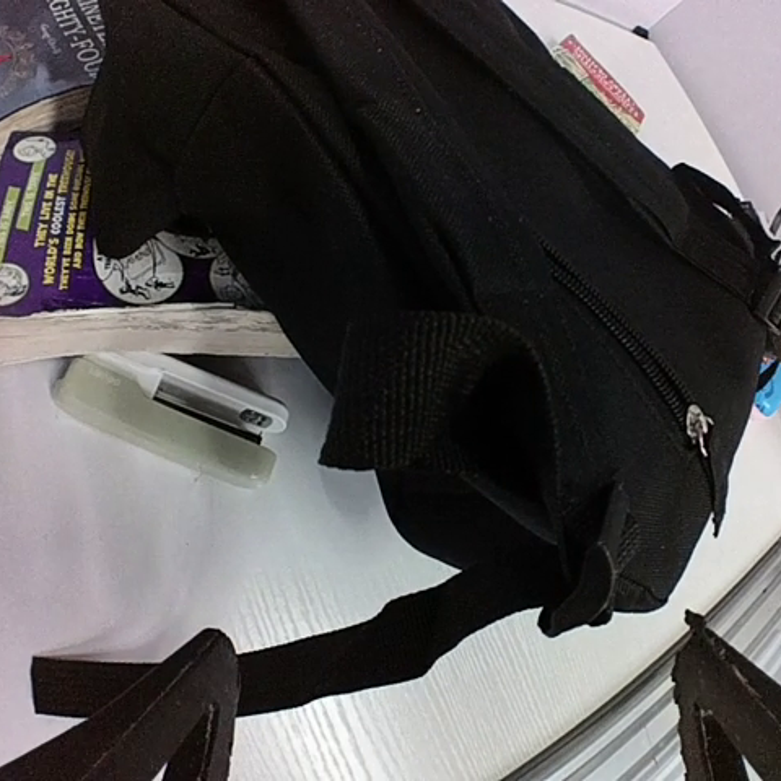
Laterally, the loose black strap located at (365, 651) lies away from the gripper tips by 3.0 centimetres to the left.
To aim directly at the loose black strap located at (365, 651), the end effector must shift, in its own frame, down.
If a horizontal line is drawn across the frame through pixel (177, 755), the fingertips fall above it.
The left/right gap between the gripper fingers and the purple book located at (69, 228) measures 17.4 centimetres to the left.
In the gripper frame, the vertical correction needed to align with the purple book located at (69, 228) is 6.4 centimetres up.
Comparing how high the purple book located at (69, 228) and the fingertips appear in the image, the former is higher.
